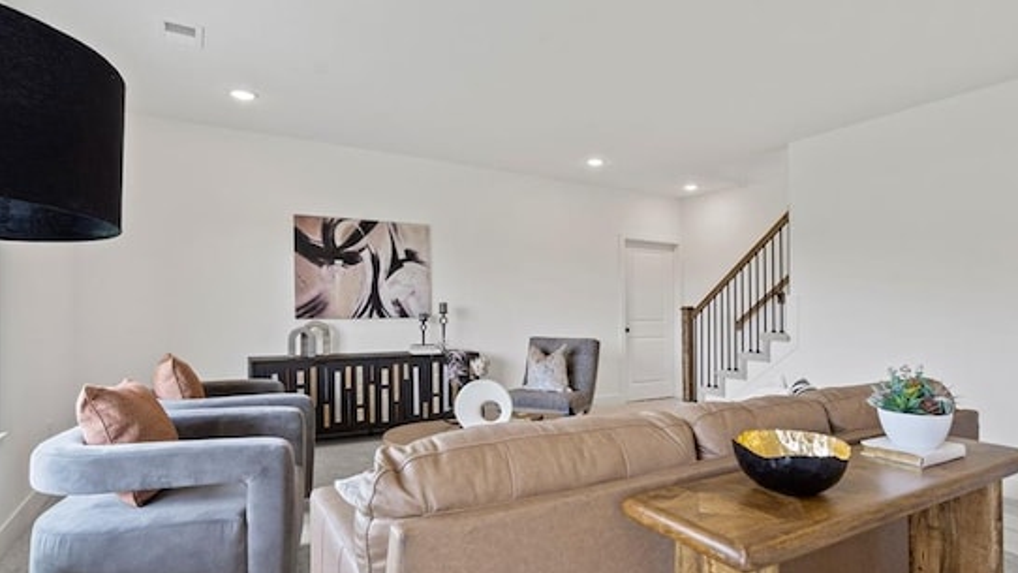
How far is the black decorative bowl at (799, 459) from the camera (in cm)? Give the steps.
Edge pixels: (733, 450), (849, 463)
Real size ≈ 25.3 cm
Size in the image = √((849 - 733)² + (463 - 450)²) = 117 px
Focal length ≈ 560 px
Distance from the camera = focal length · real size / size in the image = 560 · 25.3 / 117 = 121.1 cm
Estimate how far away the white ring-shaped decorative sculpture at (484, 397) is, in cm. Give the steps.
Edge pixels: (453, 404), (512, 404)
Real size ≈ 27.3 cm
Size in the image = 512 - 453 = 59 px
Distance from the camera = focal length · real size / size in the image = 560 · 27.3 / 59 = 259.1 cm
